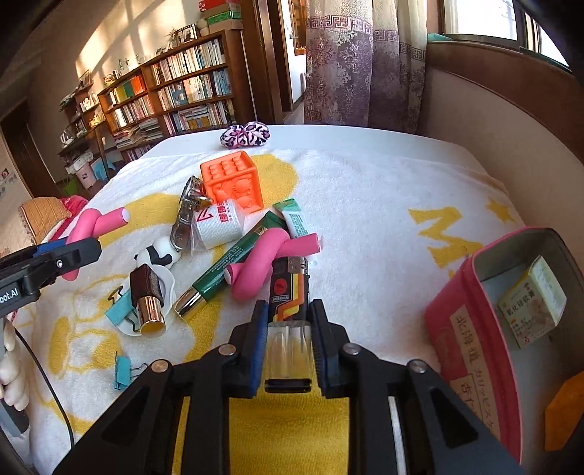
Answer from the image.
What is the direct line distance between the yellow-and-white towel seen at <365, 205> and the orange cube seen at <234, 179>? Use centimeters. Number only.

13.8

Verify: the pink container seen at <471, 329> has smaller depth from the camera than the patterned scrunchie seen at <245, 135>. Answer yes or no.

Yes

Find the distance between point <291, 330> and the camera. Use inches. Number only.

4.0

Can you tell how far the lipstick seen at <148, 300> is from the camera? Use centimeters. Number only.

13.0

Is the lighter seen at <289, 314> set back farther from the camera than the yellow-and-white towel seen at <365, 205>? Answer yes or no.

No

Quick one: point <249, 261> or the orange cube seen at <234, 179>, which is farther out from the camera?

orange cube seen at <234, 179>

